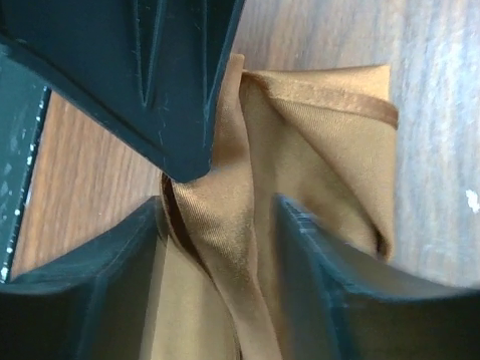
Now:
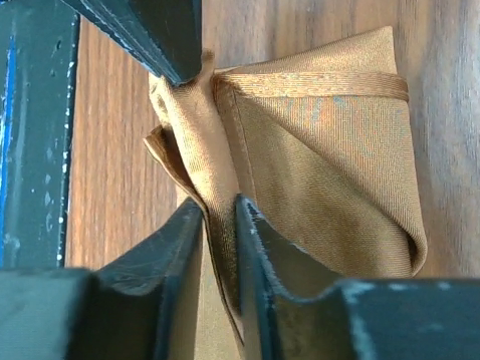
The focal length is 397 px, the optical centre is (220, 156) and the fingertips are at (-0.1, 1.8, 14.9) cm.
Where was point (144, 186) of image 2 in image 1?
[115, 190]
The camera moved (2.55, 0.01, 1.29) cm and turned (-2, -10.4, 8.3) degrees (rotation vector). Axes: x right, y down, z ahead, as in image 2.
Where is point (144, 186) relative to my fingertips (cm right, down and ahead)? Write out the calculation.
Match in image 1: (115, 190)
Lens distortion: small
Corrected for the turn = (115, 190) rotated by (2, 10.4, -8.3) degrees = (194, 184)
Parallax in x = 194 - 144 = 50 px
Pixels from centre = 194 - 220 = -26 px
Depth = (focal length * move right - pixels from centre * move ahead) / parallax = (397 * 2.55 - (-26) * 1.29) / 50 = (1012.35 - (-33.54)) / 50 = 1045.89 / 50 = 20.9 cm
Right of the camera = (x - centre x) * depth / focal length = (144 - 220) * 20.9 / 397 = -4.0 cm
Down from the camera = (y - centre y) * depth / focal length = (186 - 156) * 20.9 / 397 = 1.6 cm
Offset = (right, down, depth) - fingertips = (-4.0, 1.6, 20.9) - (-0.1, 1.8, 14.9) = (-3.9, -0.2, 6.0) cm
Would closing now pinch that exact spot? no
